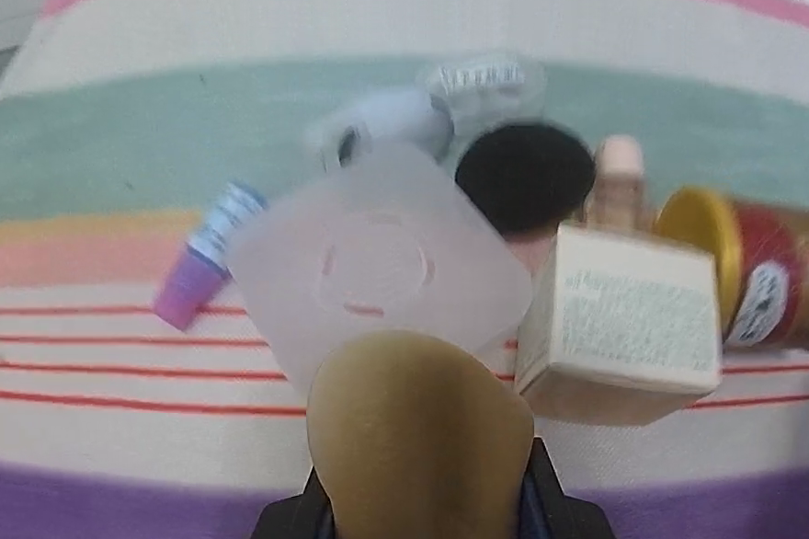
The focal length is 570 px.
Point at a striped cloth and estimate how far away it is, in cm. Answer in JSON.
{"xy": [64, 475], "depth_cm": 16.8}
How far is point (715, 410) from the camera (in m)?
0.18
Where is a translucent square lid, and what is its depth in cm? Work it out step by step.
Location: (381, 263)
Opposite edges: (269, 346), (484, 218)
Size in the image = sqrt((484 - 269)^2 + (346 - 218)^2) = 250 px
Real size: about 8.2 cm
Distance = focal length * real size / size in the image = 570 * 8.2 / 250 = 18.7 cm
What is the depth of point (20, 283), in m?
0.19
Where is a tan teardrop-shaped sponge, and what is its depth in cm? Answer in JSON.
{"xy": [418, 456], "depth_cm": 10.0}
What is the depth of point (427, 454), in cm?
10.1
